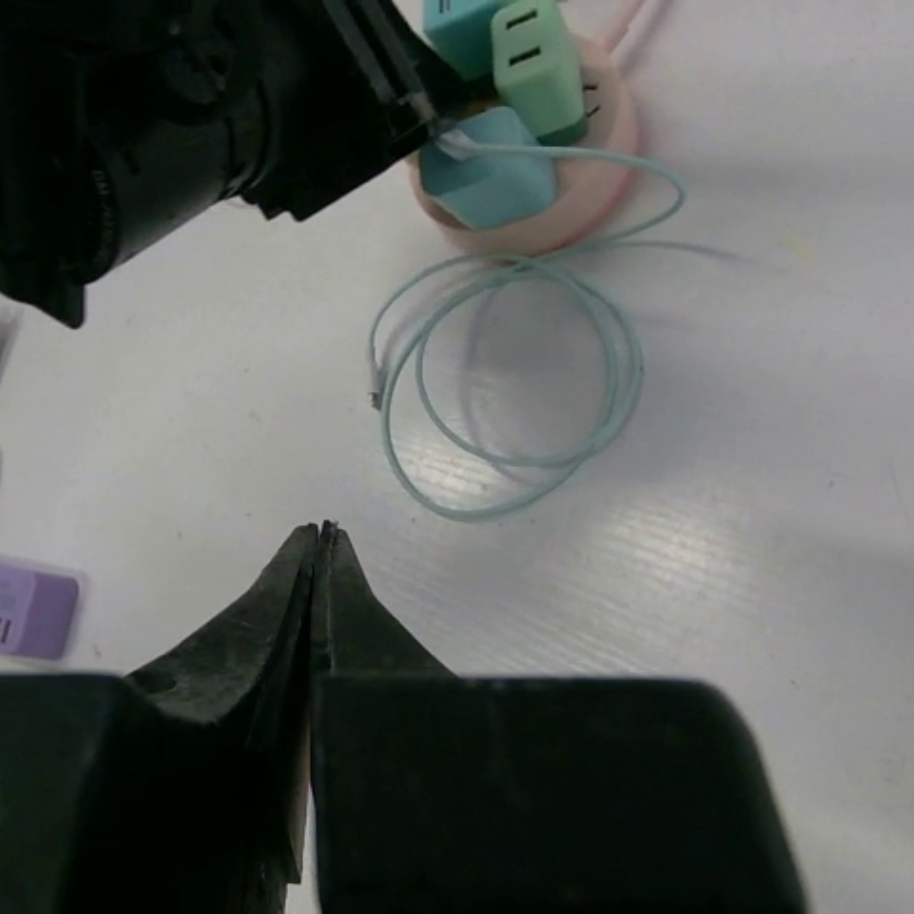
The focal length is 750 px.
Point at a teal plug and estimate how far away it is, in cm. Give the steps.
Location: (536, 56)
Opposite edges: (493, 78), (579, 68)
Size in the image = √((579 - 493)² + (78 - 68)²) = 87 px
Physical size ≈ 3.4 cm
Depth = focal length · physical size / size in the image = 750 · 3.4 / 87 = 29.3 cm
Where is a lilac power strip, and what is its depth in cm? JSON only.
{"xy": [2, 608], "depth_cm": 43.1}
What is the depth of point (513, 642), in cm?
29.7
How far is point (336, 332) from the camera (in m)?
0.40
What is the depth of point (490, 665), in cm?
29.9
